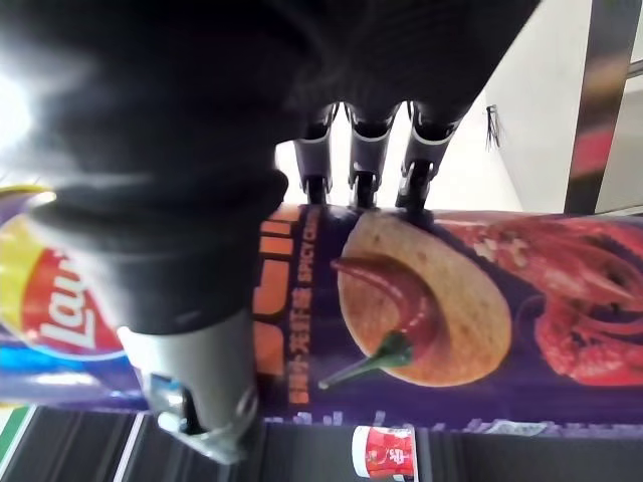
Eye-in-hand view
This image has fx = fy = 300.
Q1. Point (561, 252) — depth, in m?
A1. ~0.10 m.

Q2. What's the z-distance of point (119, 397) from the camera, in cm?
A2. ~9 cm.

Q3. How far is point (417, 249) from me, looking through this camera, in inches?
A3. ~4 in.

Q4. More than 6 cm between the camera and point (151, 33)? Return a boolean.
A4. False

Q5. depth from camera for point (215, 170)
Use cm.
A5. ~5 cm.

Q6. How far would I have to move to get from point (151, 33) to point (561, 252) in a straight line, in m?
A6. ~0.12 m.

